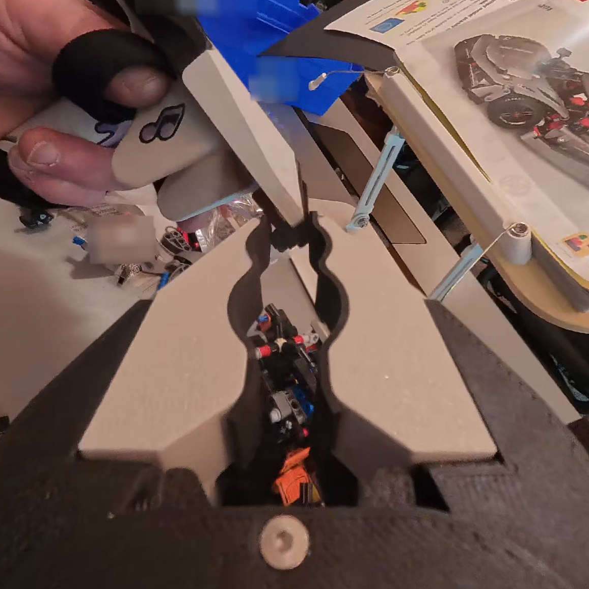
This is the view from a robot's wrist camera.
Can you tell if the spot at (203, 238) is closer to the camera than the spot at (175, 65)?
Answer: nope
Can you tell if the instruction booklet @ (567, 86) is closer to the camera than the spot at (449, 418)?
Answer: nope
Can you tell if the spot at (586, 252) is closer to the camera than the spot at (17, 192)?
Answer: nope
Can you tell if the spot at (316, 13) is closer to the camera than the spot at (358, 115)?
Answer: yep
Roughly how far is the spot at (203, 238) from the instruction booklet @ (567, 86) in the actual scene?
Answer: 31.3 cm
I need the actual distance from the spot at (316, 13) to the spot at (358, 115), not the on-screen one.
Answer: 174.9 cm
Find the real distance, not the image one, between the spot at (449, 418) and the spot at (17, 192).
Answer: 20.5 cm
